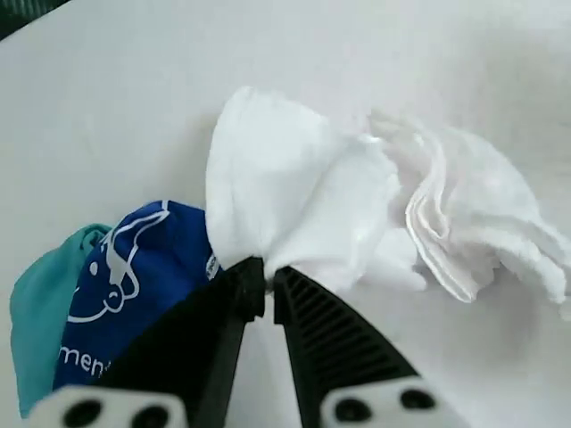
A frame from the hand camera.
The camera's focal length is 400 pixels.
1. between the teal shirt at (40, 308) and point (147, 311) which is further from camera
That would be the teal shirt at (40, 308).
2. Give the 3D distance separating the blue shirt at (135, 268) and the teal shirt at (40, 308). (in m)
Estimated: 0.119 m.
3. Work out how far the blue shirt at (135, 268) is from the camera's viewpoint. (in m)
Estimated at 0.299 m.
4. Tell me the distance between point (265, 386) and point (374, 409). (in m)
Looks like 0.270 m.
5. How far is point (374, 409) from me, looking through this camera? (in m)
It's roughly 0.072 m from the lens.
